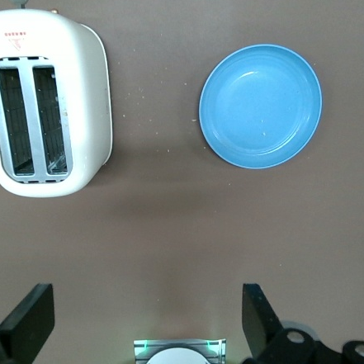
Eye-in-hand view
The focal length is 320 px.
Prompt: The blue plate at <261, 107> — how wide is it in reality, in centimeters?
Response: 19.9

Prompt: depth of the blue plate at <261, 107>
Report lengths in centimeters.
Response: 53.1

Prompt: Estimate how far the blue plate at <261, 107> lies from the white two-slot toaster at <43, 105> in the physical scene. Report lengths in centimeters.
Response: 34.0

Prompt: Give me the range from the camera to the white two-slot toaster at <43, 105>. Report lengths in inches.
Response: 15.3

